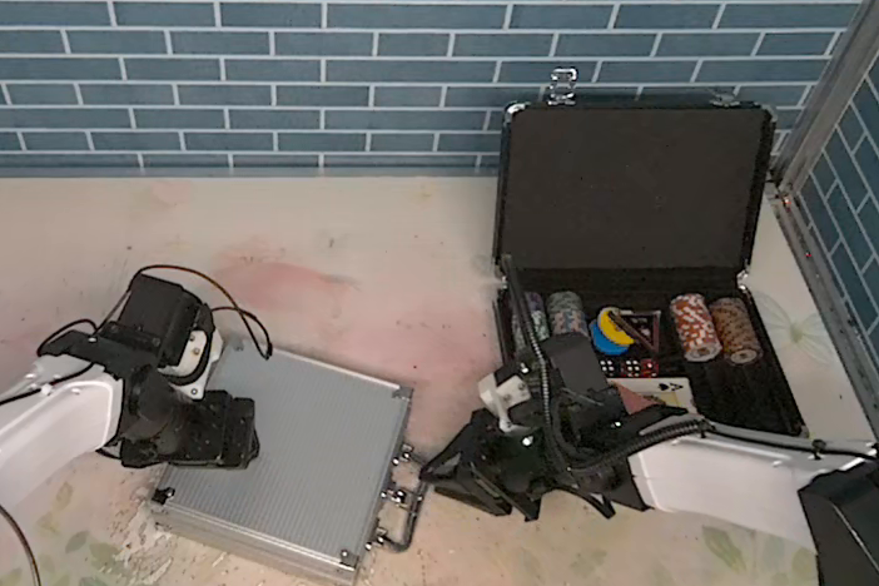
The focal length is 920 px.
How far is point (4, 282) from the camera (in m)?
1.121
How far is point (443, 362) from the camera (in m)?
1.046
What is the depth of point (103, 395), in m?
0.632
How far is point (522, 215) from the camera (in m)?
1.056
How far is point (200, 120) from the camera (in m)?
1.209
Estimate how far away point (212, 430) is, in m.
0.822
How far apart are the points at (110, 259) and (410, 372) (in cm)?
39.1
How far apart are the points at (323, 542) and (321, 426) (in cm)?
12.2
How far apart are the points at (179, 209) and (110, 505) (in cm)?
40.5
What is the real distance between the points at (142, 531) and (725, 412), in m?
0.632
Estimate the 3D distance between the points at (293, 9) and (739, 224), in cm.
57.2
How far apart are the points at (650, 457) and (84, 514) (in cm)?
55.6
